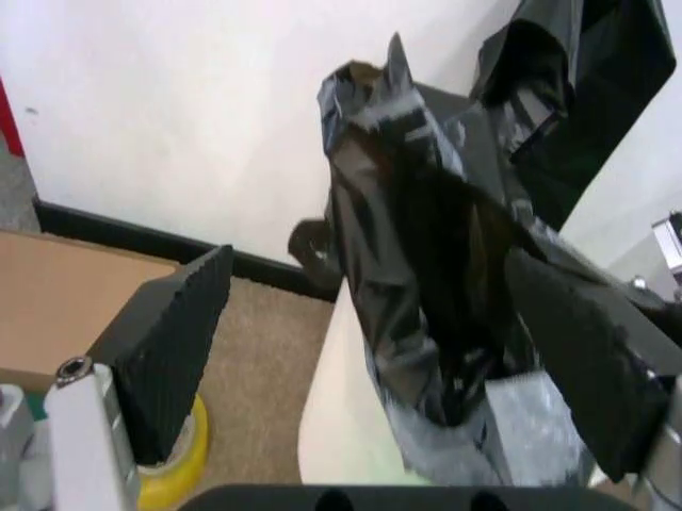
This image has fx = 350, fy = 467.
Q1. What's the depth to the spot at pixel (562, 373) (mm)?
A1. It's 95 millimetres away.

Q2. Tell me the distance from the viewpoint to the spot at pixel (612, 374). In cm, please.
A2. That's 7.9 centimetres.

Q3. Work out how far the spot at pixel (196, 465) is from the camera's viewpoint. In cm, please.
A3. It's roughly 45.9 centimetres from the lens.

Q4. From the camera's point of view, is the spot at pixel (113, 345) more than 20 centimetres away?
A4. no

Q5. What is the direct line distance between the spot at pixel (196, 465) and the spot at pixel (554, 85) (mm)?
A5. That's roughly 576 millimetres.

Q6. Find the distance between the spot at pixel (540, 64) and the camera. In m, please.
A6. It's about 0.397 metres away.

